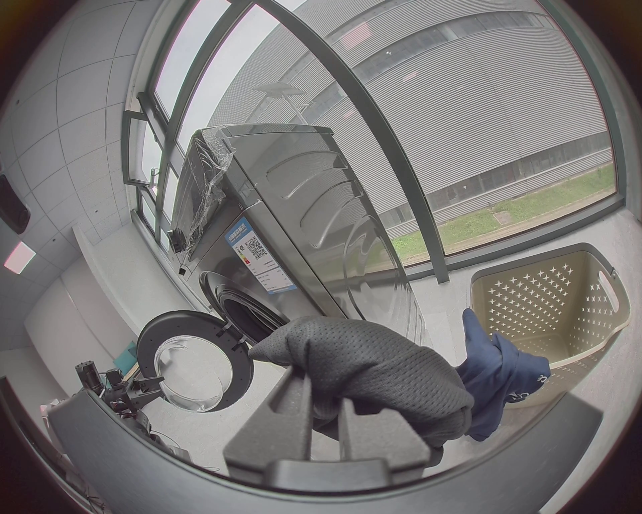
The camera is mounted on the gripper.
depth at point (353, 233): 343 millimeters
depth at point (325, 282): 241 millimeters
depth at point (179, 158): 1203 millimeters
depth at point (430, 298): 769 millimeters
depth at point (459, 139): 537 millimeters
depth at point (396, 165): 604 millimeters
